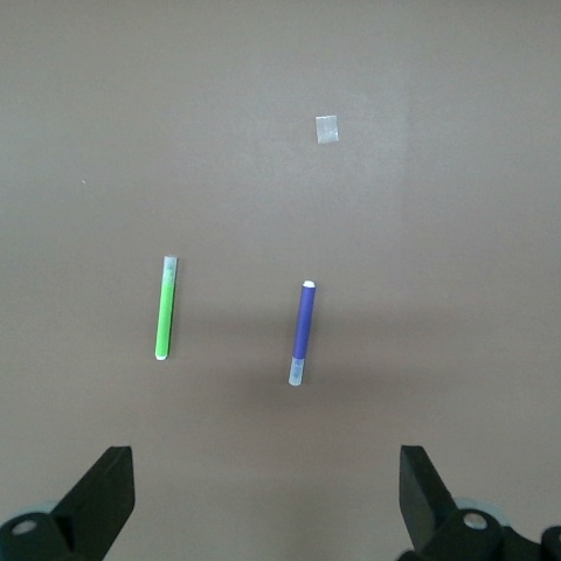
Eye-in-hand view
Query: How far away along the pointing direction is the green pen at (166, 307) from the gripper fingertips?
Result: 40.2 centimeters
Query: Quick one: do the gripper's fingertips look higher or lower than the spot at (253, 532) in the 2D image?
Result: higher
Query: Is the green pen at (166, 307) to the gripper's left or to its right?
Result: left
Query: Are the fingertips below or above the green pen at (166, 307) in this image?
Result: below
